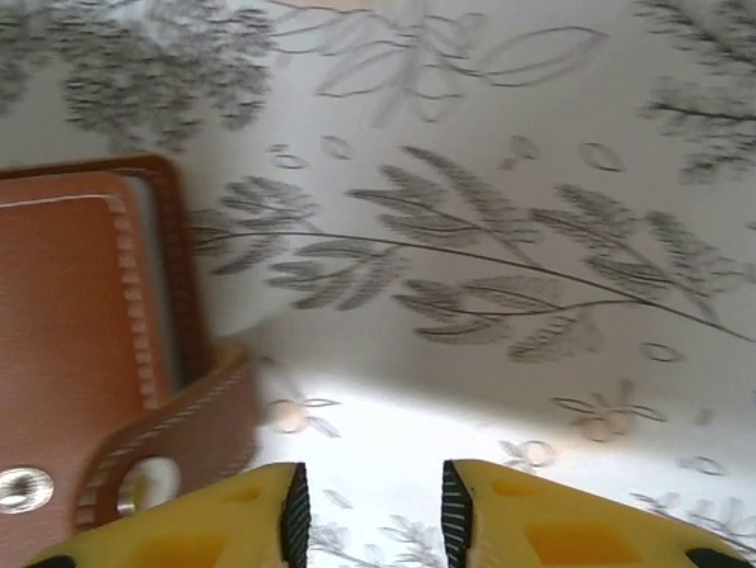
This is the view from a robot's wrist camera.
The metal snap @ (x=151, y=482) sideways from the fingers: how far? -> Left: 0.038 metres
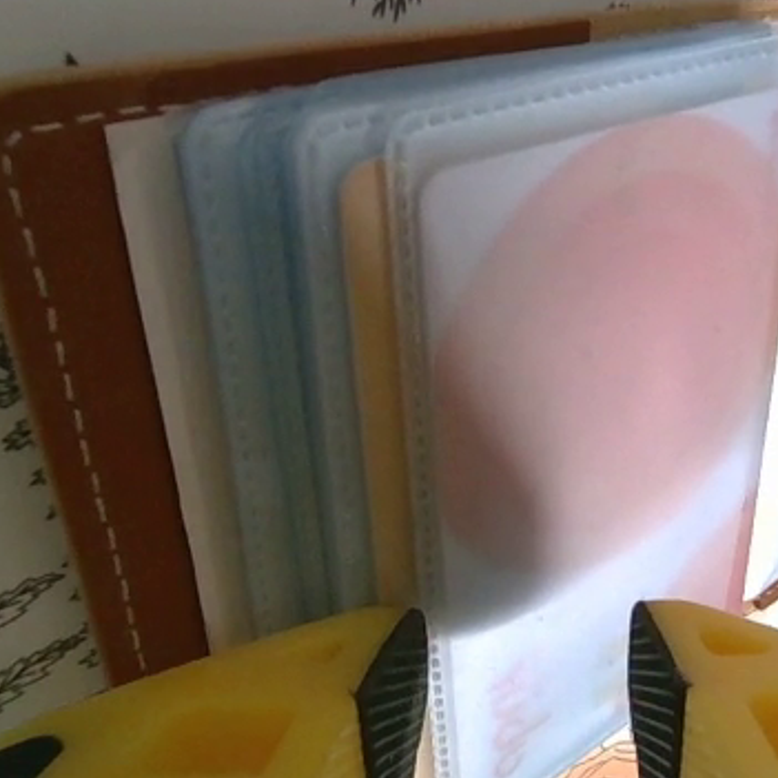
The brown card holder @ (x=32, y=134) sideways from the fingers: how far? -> Left: 0.037 metres
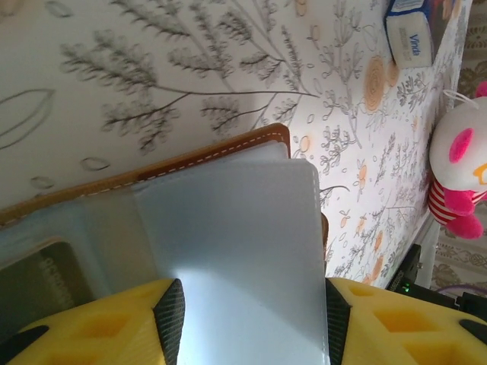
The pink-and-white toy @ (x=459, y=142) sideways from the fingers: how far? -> Right: 0.236 metres
